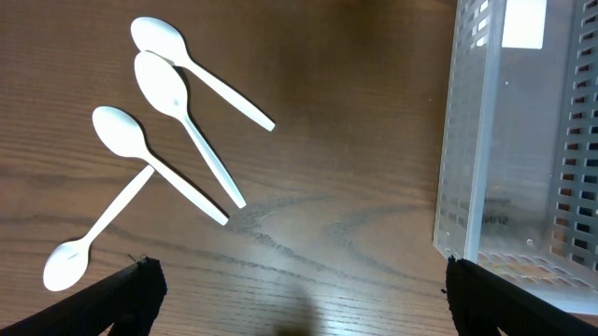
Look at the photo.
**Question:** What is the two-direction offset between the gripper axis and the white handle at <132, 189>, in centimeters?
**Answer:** 16.5 centimeters to the left and 7.6 centimeters down

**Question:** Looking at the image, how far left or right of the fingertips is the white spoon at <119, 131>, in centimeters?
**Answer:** 17.5 centimeters to the left

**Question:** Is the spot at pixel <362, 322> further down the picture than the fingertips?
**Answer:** yes

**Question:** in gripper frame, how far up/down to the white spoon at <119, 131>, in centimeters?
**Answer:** 2.3 centimeters down

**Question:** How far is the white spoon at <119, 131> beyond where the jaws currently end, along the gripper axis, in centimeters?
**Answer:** approx. 20.4 centimeters

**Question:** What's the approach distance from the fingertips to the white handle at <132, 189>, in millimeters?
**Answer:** approx. 184 millimeters

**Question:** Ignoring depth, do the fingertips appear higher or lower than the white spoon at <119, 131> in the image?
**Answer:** lower

